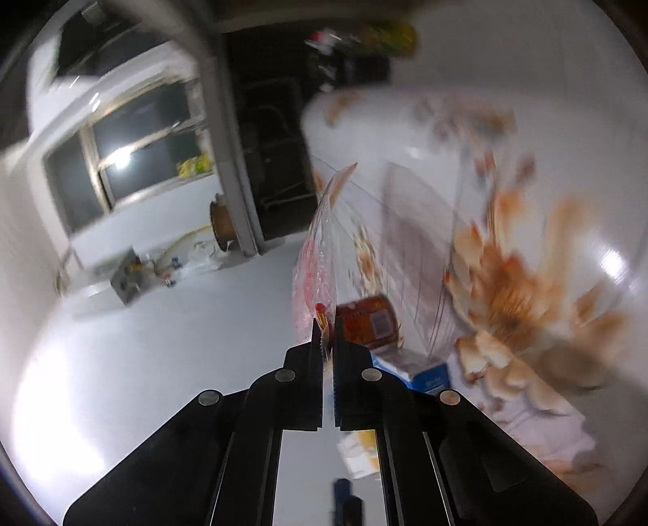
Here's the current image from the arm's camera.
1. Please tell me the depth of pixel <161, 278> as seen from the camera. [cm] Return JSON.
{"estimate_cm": 111.0}
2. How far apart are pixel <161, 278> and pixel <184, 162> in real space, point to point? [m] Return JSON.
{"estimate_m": 0.740}
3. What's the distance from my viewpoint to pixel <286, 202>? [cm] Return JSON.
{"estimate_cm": 149.5}
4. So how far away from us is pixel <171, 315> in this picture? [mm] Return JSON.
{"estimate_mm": 912}
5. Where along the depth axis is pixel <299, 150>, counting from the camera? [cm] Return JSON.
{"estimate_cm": 121.2}
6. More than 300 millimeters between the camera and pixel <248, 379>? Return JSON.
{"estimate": true}
